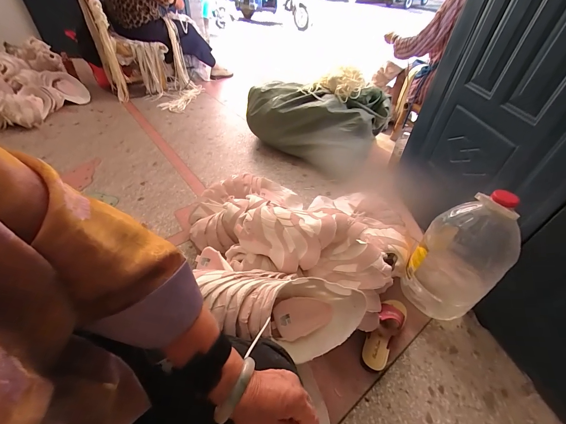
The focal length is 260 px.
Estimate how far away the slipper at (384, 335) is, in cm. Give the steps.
Edges: (398, 301), (369, 370)
True size across the line of sight ≈ 21.0 cm
Size in pixels = √((398 − 369)² + (370 − 301)²) = 75 px
Depth = focal length × true size / size in pixels = 260 × 21.0 / 75 = 72.8 cm
